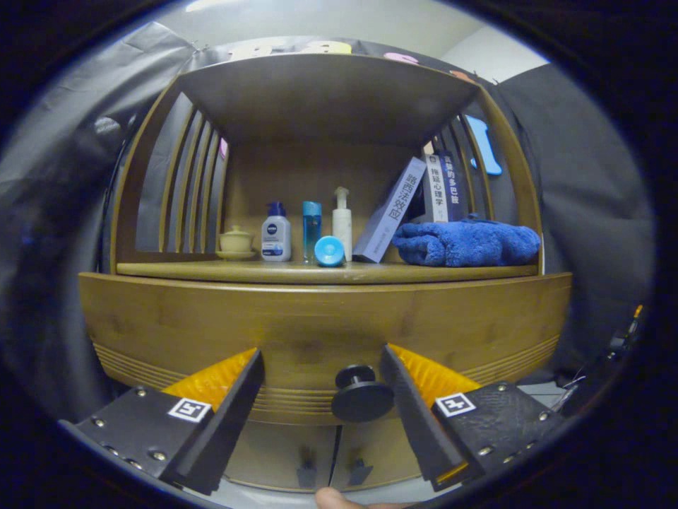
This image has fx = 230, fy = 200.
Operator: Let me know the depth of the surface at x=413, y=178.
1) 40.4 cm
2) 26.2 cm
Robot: 1) 40.4 cm
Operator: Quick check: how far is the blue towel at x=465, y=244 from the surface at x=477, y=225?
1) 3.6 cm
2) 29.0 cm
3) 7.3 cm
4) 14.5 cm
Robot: 1) 3.6 cm
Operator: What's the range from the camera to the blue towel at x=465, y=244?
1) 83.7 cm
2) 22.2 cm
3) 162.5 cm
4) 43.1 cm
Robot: 2) 22.2 cm
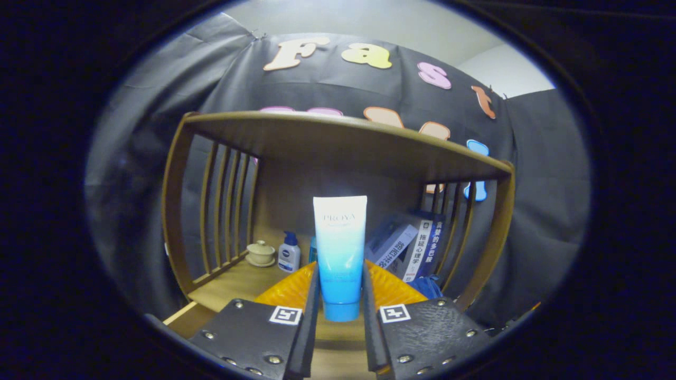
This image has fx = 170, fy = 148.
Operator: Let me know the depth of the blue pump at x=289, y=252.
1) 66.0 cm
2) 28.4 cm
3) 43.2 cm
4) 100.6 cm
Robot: 3) 43.2 cm
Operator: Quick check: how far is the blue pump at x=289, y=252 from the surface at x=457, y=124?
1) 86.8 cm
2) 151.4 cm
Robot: 1) 86.8 cm
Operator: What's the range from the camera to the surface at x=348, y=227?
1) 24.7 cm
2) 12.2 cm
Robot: 2) 12.2 cm
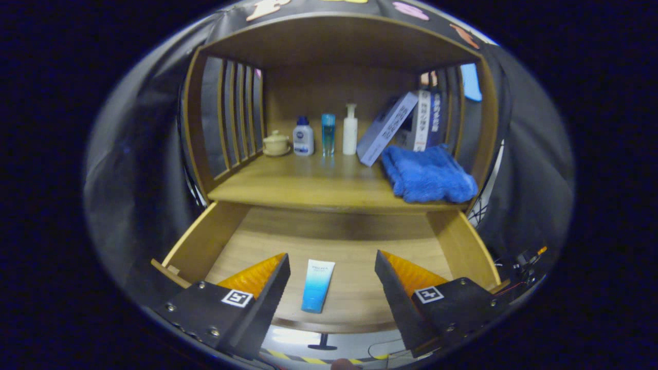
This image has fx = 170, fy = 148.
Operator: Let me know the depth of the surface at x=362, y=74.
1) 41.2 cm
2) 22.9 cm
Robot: 1) 41.2 cm
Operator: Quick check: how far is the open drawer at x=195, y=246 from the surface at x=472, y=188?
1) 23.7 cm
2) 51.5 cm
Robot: 2) 51.5 cm
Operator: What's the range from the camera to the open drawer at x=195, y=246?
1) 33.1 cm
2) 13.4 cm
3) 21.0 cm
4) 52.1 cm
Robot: 3) 21.0 cm
